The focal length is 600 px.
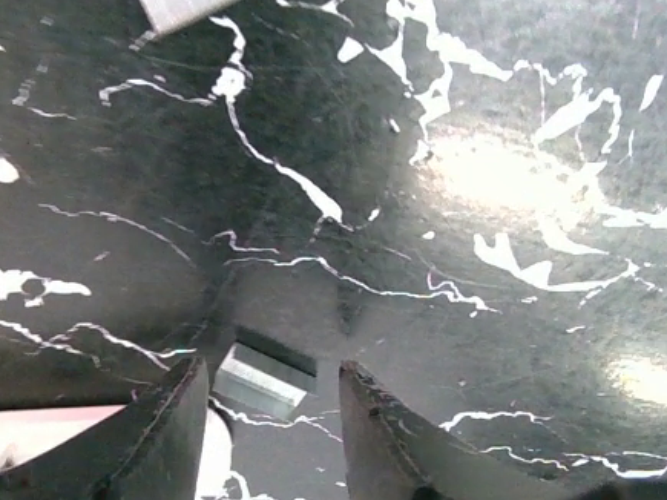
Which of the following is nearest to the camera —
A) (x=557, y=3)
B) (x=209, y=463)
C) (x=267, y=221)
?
(x=557, y=3)

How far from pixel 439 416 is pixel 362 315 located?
42mm

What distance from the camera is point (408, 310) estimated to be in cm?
15.5

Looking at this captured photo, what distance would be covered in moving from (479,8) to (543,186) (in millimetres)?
42

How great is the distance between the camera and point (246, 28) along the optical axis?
0.399 ft

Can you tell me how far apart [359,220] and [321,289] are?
0.021 metres

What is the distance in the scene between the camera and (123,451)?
0.265 feet

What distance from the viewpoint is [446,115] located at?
0.131m

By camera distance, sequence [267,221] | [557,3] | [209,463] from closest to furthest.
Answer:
[557,3] → [267,221] → [209,463]

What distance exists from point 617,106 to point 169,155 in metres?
0.096

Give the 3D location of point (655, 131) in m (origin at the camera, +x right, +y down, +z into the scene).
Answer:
(0.068, -0.025, 0.134)

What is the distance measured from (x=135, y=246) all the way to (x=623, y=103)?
0.371 ft

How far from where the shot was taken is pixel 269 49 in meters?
0.124

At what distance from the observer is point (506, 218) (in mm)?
143

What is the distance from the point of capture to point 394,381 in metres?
0.165

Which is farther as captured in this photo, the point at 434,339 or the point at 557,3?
the point at 434,339

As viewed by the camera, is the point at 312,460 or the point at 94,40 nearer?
the point at 94,40

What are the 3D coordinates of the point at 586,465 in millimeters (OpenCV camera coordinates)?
(76, 65, 182)

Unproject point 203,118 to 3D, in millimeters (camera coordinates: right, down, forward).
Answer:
(-28, -28, 130)

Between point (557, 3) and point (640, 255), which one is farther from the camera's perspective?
point (640, 255)

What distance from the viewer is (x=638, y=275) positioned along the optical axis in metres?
0.151

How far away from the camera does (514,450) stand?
178mm
